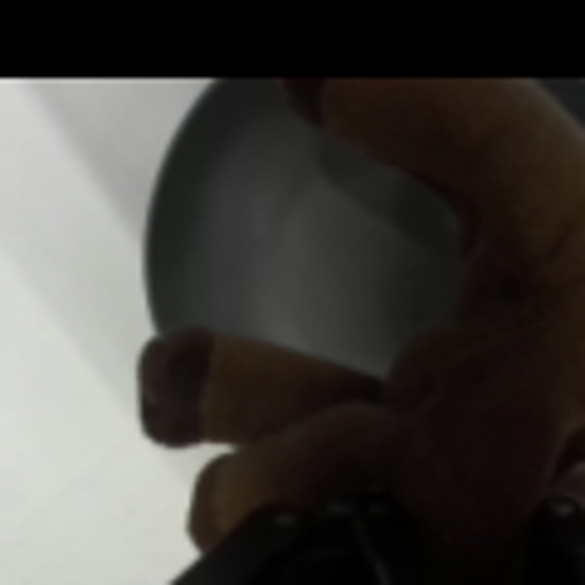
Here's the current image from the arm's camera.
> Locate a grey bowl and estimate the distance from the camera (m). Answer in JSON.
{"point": [294, 241], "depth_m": 0.266}
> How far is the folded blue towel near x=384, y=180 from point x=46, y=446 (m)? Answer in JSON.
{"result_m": null}
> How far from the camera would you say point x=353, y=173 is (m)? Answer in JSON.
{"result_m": 0.260}
